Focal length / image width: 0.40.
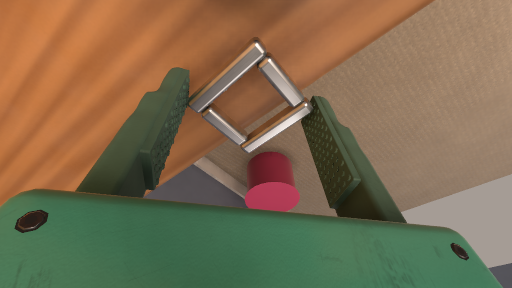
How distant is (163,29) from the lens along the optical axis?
0.447 feet

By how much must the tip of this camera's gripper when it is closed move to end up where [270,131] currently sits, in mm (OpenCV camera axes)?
(13, 25, -4)

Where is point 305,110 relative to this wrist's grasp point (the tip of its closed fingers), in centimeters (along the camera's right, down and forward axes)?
(3.3, 1.3, -1.4)

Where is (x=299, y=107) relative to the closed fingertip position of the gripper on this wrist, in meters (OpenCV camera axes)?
(0.029, 0.011, -0.014)

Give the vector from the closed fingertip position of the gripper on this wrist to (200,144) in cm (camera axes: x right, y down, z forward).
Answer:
(-4.8, 3.3, 5.7)

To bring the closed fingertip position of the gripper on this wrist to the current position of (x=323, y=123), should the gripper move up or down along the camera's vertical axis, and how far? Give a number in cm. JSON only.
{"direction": "down", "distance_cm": 2.1}

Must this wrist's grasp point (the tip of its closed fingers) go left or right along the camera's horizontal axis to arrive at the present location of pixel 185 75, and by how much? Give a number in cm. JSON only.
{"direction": "left", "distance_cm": 3.5}

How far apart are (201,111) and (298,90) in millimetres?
58

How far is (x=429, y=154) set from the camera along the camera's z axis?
1.41m

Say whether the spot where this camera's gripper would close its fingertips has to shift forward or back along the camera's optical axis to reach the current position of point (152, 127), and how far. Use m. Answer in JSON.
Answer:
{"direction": "back", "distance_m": 0.061}

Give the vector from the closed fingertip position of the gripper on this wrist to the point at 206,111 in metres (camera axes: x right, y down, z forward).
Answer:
(-0.026, 0.013, -0.015)

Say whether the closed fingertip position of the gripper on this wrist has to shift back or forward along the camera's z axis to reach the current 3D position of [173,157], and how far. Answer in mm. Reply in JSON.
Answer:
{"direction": "forward", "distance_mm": 67}

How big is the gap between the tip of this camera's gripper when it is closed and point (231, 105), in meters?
0.04

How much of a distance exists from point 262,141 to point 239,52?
58 mm

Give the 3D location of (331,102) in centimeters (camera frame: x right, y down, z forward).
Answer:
(39.8, -21.9, 113.5)

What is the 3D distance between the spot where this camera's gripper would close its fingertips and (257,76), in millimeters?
23

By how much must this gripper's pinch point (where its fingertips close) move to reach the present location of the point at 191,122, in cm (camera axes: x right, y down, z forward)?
(-5.1, 1.4, 4.1)

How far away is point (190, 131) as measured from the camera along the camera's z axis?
189 mm

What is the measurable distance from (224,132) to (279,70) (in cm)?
5.1

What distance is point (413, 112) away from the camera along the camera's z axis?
1.19m
